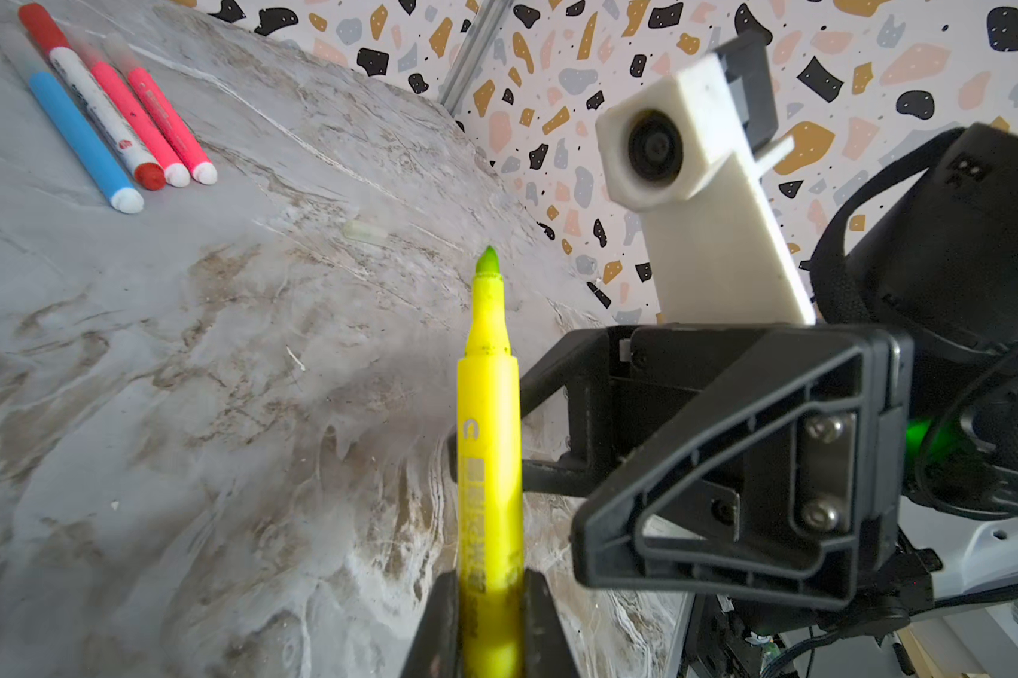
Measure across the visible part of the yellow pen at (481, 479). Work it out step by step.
Physical size: about 1.5 cm
Edges: (457, 480), (521, 479)
Size in the image = sqrt((521 - 457)^2 + (480 - 479)^2) = 64 px
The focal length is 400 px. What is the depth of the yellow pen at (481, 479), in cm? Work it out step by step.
Distance = focal length * physical size / size in the image = 400 * 1.5 / 64 = 9.4 cm
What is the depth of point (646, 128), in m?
0.125
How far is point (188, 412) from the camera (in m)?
0.202
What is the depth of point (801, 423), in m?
0.103
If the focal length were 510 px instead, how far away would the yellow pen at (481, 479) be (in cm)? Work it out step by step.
Distance = focal length * physical size / size in the image = 510 * 1.5 / 64 = 12.0 cm
